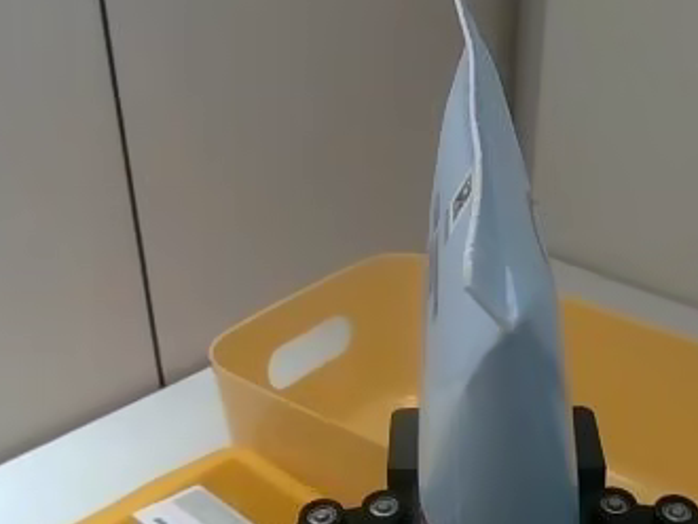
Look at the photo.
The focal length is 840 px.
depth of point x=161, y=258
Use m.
Close to 0.586 m.
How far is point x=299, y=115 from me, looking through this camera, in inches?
It's 24.9 in away.
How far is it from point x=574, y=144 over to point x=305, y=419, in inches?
I get 17.3 in.
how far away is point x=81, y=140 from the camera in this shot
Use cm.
Around 50.8 cm.
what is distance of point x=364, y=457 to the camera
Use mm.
Estimated at 408 mm.
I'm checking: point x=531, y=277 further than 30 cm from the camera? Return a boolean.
False
